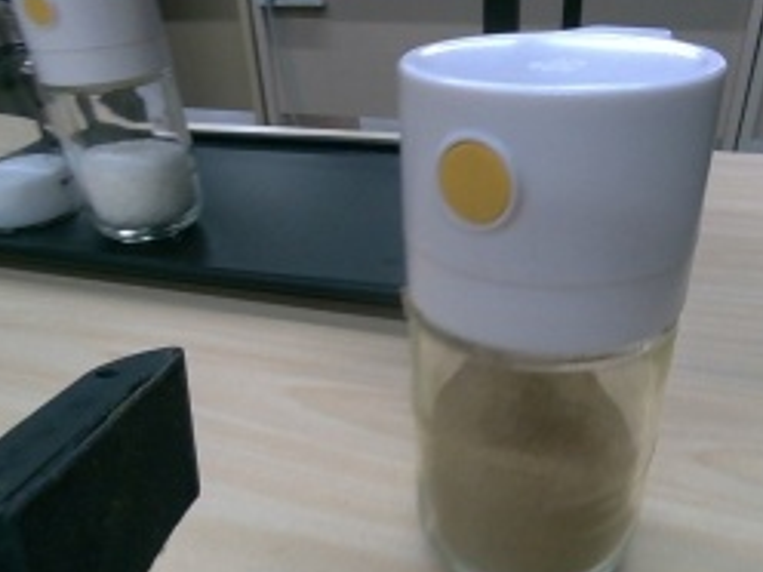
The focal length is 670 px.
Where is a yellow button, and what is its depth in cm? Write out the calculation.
Location: (472, 173)
Edge pixels: (476, 143), (476, 222)
Apparent size = 222 − 143 = 79 px
Actual size ≈ 1.3 cm
Depth = focal length × actual size ÷ apparent size = 670 × 1.3 ÷ 79 = 11.0 cm
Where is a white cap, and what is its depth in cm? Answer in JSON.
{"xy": [558, 121], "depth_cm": 10.3}
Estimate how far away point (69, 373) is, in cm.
26.7
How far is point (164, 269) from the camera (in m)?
0.314
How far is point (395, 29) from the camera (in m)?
1.631
